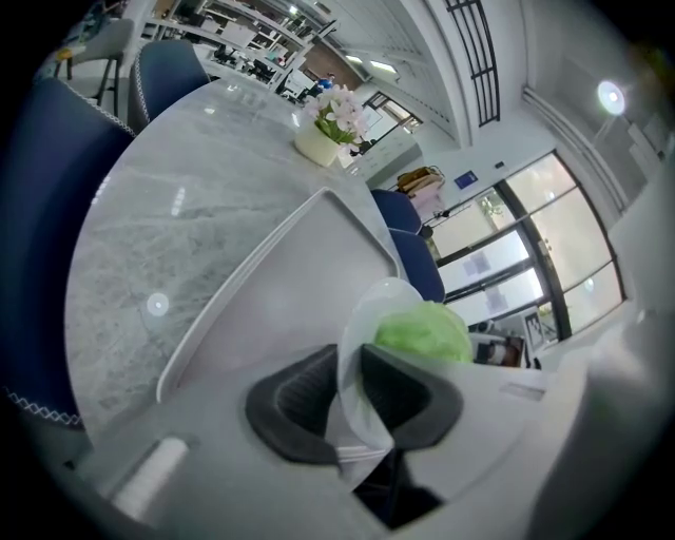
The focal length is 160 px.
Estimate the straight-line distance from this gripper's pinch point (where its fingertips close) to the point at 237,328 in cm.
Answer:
10.4

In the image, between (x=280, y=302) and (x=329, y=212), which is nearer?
(x=280, y=302)

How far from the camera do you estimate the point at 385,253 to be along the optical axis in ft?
1.29

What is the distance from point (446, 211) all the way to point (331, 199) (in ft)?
11.59

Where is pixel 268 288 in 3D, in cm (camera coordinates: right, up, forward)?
(-8.1, -2.2, 15.9)

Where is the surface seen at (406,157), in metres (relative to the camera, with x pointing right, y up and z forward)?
(1.481, 2.660, 3.220)

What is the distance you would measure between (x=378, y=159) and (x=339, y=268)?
4271 millimetres

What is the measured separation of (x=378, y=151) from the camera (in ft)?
11.29

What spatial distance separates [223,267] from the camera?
13.8 centimetres

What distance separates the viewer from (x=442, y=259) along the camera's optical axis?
10.880 ft

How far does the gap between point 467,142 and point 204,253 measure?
15.508 feet

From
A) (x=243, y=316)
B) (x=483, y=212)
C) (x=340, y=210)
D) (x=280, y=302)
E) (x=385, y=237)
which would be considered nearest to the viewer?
(x=243, y=316)

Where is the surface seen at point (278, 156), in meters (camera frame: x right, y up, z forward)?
(-0.140, 0.238, 0.283)

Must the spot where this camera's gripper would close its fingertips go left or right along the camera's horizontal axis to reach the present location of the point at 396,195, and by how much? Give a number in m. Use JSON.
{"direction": "right", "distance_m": 0.335}

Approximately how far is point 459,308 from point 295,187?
159.07 inches

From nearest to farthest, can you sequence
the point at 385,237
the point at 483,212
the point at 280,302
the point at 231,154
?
the point at 280,302 → the point at 231,154 → the point at 385,237 → the point at 483,212

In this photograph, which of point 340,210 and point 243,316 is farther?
point 340,210

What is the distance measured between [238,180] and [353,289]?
24.7 centimetres

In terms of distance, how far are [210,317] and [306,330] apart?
10.1 cm

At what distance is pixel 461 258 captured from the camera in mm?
3071

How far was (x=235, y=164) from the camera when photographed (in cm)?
19.5

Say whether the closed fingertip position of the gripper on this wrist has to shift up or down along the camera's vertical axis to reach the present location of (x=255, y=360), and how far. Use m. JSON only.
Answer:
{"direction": "down", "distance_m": 0.030}

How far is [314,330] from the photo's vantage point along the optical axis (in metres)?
0.18

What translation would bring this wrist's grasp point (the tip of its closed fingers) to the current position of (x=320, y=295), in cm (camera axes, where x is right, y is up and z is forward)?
(-4.1, 1.7, 9.8)

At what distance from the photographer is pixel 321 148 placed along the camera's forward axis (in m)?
0.35

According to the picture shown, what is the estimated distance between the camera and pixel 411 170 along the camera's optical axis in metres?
3.41

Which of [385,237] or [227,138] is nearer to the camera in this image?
[227,138]
